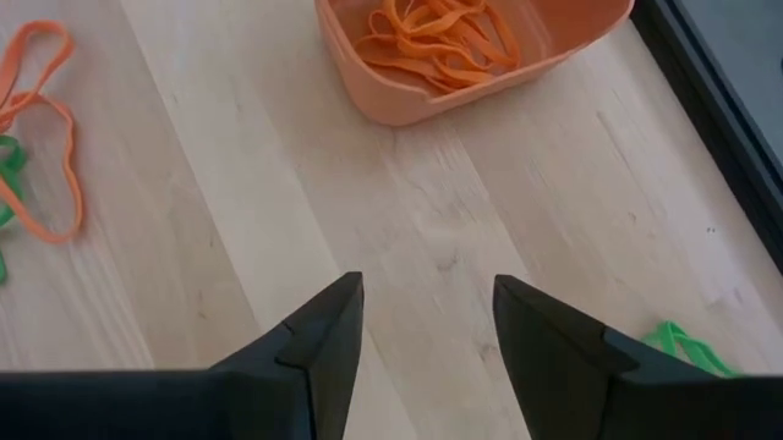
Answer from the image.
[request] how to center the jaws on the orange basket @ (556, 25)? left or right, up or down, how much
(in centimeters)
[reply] You point straight at the orange basket after moving 8.9 centimetres right and 8.3 centimetres up.
